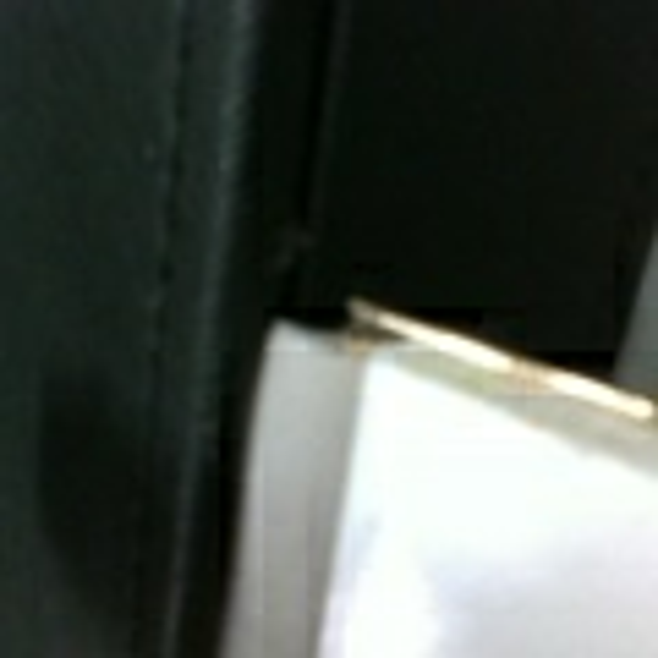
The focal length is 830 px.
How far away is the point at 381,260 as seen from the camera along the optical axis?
0.056 meters

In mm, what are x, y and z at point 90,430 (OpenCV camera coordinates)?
(-21, 6, 66)

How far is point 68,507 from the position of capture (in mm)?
71

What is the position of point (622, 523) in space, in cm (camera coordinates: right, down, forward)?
(1.1, 0.7, 3.6)

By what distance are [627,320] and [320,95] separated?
0.131 feet

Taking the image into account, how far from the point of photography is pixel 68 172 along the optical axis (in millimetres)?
63

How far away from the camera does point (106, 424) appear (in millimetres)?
63

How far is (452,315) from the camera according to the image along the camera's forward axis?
61mm

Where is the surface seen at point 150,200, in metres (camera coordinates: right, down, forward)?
(-0.013, -0.010, 0.054)

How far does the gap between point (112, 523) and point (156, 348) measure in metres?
0.017

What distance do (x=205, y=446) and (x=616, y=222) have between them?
1.52 inches

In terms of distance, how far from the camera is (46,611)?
78 millimetres

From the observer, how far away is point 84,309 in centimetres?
6.4

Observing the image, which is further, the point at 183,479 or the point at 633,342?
the point at 633,342

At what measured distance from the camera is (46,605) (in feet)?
0.255

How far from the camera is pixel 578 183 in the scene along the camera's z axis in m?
0.064
